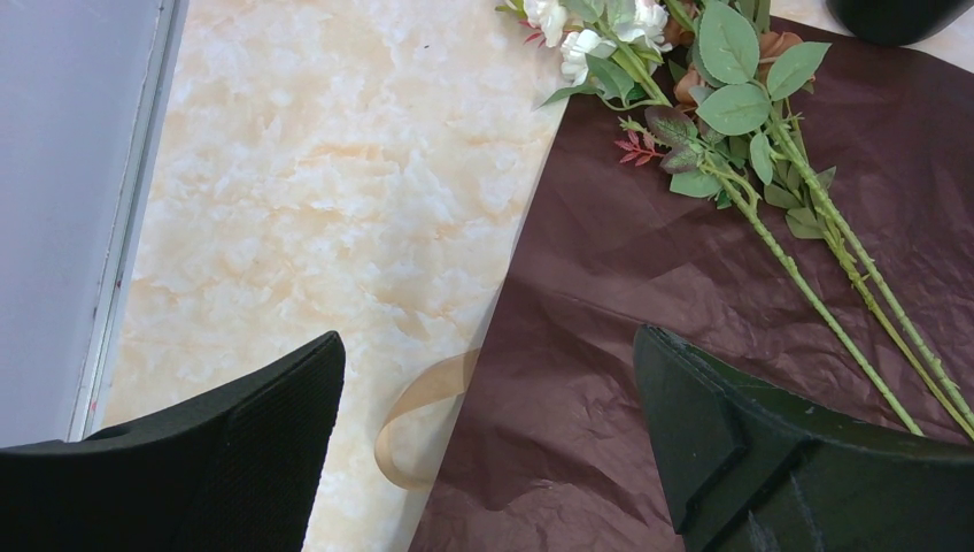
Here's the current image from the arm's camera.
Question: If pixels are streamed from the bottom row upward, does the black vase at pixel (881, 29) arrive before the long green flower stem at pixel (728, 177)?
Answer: no

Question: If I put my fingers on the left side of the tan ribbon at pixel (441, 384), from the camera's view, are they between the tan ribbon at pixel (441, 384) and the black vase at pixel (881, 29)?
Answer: no

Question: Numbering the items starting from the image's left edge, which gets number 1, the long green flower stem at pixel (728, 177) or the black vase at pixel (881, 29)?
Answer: the long green flower stem

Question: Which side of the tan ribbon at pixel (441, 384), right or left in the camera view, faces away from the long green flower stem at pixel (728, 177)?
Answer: left

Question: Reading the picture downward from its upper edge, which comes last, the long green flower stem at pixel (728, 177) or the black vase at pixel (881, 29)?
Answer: the long green flower stem

